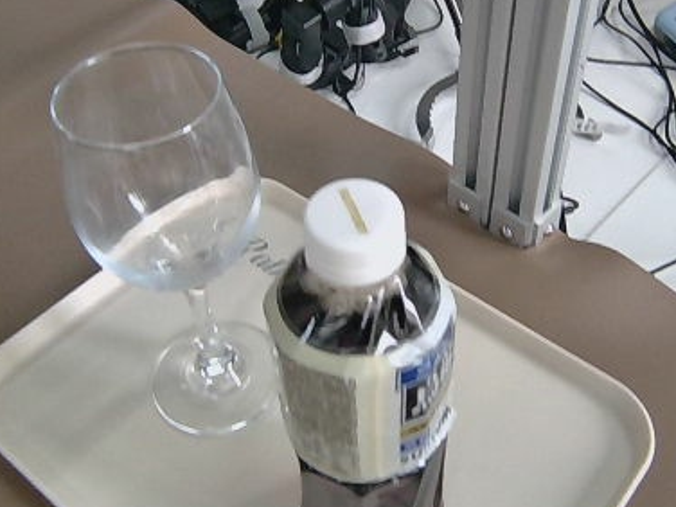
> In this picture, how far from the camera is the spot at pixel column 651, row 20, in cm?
84.8 centimetres.
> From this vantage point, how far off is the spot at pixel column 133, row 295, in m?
0.500 metres.
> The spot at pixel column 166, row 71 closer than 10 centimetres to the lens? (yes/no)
No.
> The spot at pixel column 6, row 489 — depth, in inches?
16.8 inches.
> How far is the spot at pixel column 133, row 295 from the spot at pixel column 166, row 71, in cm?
19.9 centimetres.
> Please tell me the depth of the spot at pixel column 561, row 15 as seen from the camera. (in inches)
14.8 inches.
